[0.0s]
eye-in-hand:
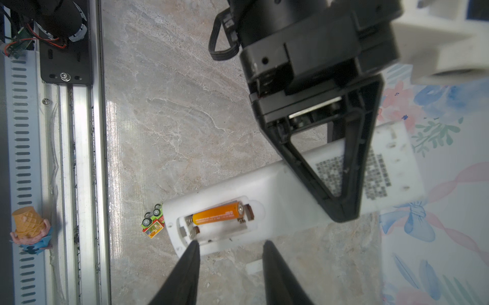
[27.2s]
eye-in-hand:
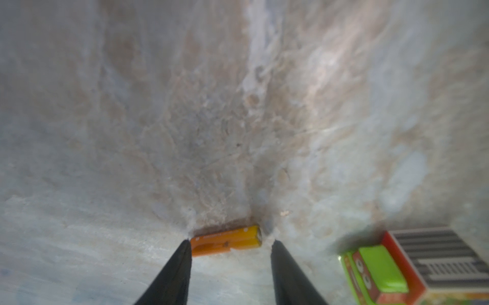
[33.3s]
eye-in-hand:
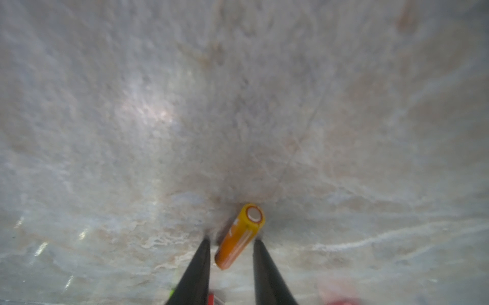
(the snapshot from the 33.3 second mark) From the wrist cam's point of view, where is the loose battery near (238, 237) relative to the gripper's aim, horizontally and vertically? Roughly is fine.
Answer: Right: 0 cm, up: 2 cm.
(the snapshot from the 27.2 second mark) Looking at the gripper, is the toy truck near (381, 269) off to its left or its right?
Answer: Right.
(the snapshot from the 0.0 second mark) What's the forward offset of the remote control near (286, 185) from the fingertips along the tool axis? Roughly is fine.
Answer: ~3 cm.
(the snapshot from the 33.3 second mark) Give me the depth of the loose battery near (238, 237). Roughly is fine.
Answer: ~8 cm.
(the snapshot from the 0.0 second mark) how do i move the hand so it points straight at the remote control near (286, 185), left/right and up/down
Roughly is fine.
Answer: Right: 4 cm, up: 2 cm.
